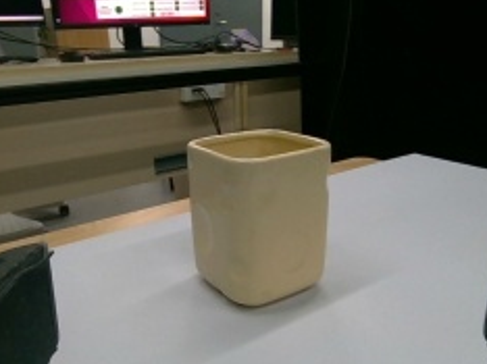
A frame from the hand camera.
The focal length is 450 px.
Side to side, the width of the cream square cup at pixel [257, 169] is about 9.6 centimeters.
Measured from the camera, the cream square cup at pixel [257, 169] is 27.6 centimeters away.
